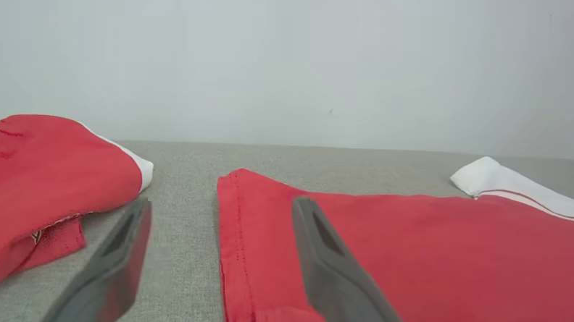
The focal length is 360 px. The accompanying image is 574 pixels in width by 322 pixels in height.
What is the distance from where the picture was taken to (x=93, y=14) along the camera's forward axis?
49.1cm

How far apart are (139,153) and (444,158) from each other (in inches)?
15.52

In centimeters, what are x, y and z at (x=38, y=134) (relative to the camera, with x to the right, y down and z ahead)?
(-23.4, -2.7, 30.0)

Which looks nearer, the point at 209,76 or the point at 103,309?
the point at 103,309

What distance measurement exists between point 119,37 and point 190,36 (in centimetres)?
10.9

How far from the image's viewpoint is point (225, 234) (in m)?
0.251

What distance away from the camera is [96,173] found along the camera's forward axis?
0.851ft

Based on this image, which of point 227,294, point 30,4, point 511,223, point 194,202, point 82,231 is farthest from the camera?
point 30,4

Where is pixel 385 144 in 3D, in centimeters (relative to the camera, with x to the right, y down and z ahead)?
(18.1, -2.9, 70.8)

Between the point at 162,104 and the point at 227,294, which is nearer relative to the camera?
the point at 227,294

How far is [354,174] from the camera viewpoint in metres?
0.411

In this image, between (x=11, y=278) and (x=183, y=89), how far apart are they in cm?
42.5

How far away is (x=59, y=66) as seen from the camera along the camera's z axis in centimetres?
50.3

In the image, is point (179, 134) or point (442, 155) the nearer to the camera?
point (442, 155)

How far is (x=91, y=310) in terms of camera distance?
62mm

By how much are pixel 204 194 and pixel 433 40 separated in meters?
0.510

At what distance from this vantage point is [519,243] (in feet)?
1.086

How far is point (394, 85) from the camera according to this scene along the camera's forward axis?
663 mm

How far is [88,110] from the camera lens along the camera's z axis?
54.0 centimetres

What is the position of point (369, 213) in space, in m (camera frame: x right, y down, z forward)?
(0.071, 0.047, 0.322)

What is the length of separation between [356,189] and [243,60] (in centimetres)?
31.2

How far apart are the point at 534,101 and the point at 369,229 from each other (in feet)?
2.010

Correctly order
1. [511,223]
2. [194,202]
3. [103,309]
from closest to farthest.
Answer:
[103,309], [194,202], [511,223]
